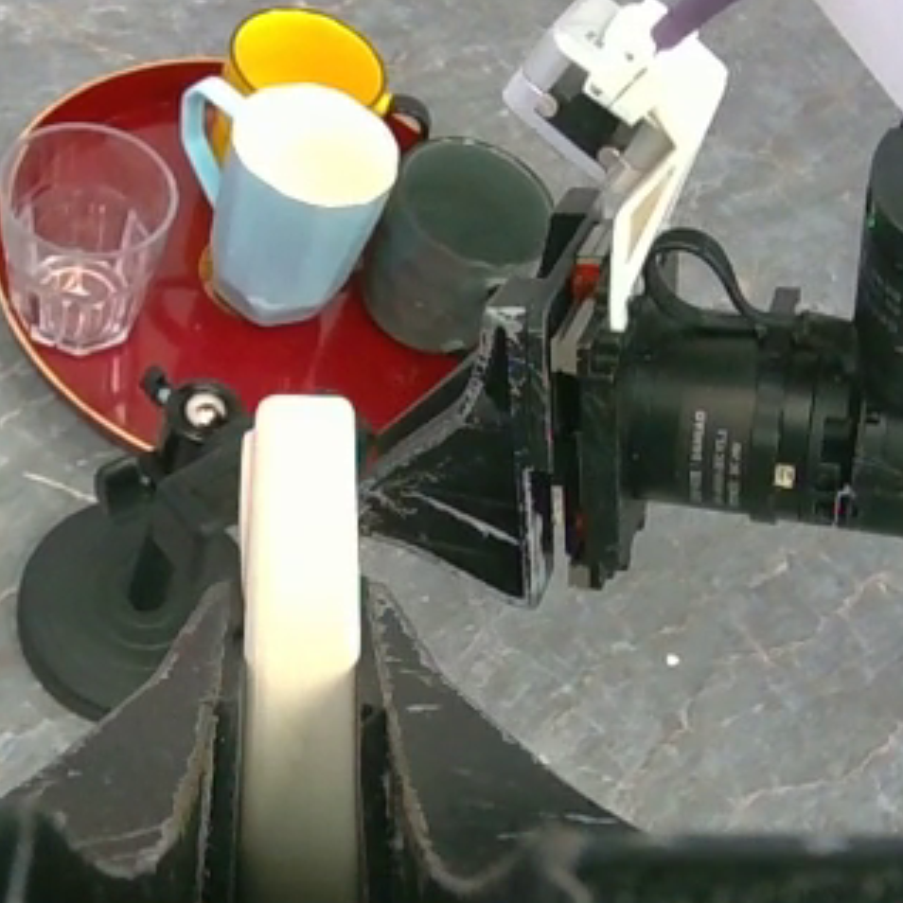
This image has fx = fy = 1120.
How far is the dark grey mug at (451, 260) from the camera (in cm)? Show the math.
Real span ≈ 11.7 cm
Edge pixels: (416, 349), (496, 148)
Span in pixels = √((496 − 416)² + (349 − 148)²) = 216 px
Depth = focal length × real span / span in pixels = 1120 × 11.7 / 216 = 60.7 cm
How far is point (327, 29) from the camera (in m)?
0.623
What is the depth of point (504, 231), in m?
0.616
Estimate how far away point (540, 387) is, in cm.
28.7
